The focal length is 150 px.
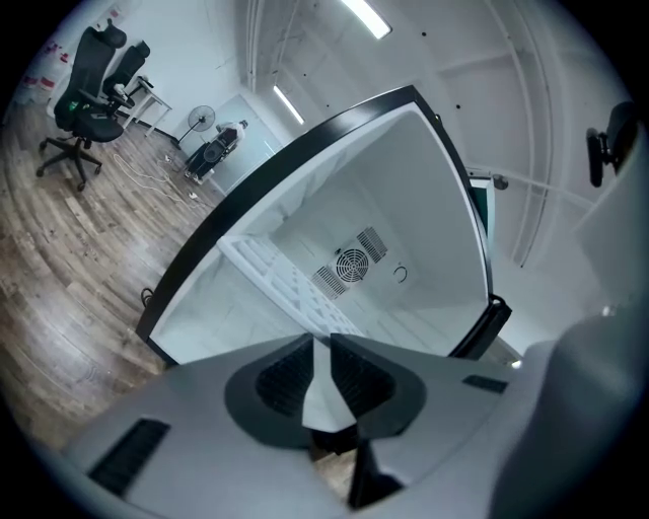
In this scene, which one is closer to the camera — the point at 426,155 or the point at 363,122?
the point at 363,122

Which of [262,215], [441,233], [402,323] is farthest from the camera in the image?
[402,323]

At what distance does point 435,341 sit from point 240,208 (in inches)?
14.90

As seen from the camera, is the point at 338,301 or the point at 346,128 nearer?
the point at 346,128

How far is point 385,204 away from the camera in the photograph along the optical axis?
30.2 centimetres

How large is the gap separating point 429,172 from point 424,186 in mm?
26

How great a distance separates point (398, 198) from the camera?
0.845ft

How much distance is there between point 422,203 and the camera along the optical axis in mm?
216

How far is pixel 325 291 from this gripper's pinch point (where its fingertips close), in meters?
0.253

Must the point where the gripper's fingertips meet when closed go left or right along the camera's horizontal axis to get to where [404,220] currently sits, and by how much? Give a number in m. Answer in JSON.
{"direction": "right", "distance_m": 0.159}

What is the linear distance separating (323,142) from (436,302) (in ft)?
1.260

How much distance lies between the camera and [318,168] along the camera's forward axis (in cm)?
12.1

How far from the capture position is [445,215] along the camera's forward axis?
7.54 inches

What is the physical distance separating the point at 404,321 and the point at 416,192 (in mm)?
290

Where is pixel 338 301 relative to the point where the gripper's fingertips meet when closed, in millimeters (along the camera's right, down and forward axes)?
(28, 53, 264)

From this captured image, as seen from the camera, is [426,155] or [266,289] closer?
[266,289]

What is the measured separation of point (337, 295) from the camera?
0.370 m

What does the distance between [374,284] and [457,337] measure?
0.222 metres

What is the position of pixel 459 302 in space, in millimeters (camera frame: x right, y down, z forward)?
(293, 94, 259)

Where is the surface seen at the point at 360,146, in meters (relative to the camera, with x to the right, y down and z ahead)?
(0.040, -0.123, 0.142)

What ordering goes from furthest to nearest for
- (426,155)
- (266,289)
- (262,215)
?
(426,155)
(262,215)
(266,289)

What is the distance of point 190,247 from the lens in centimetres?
10.5

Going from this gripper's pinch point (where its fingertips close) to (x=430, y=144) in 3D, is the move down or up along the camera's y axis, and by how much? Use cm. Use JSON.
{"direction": "up", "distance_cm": 18.9}

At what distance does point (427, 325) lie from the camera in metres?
0.281

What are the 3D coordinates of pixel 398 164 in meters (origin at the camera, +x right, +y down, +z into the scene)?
(0.112, -0.143, 0.196)

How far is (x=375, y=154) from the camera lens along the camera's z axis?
8.39 inches

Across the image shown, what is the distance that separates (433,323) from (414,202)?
255 mm
